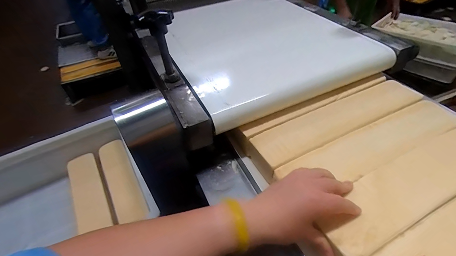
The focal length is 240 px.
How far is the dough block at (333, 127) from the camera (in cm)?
49.5
